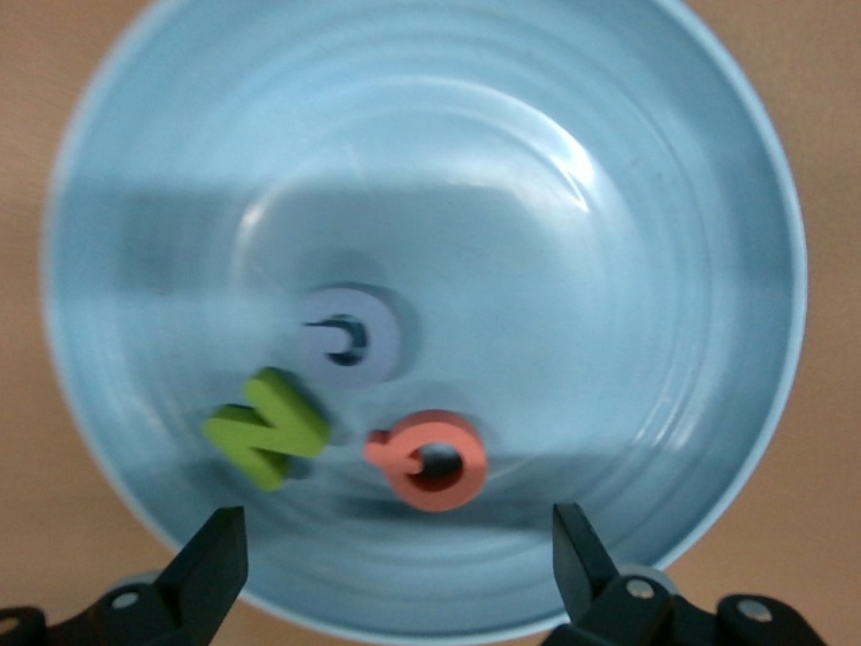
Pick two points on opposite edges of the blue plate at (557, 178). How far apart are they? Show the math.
Actual size ≈ 20.2 cm
Opposite edges: (49, 321), (802, 321)
Size in the image = 802 - 49 = 753 px
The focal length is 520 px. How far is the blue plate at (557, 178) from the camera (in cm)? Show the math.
Distance = focal length × actual size / size in the image = 520 × 20.2 / 753 = 13.9 cm
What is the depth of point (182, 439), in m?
0.161
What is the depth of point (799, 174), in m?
0.141
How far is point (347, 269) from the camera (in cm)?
15.2
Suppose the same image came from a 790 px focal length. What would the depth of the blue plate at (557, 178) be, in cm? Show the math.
Distance = focal length × actual size / size in the image = 790 × 20.2 / 753 = 21.2 cm
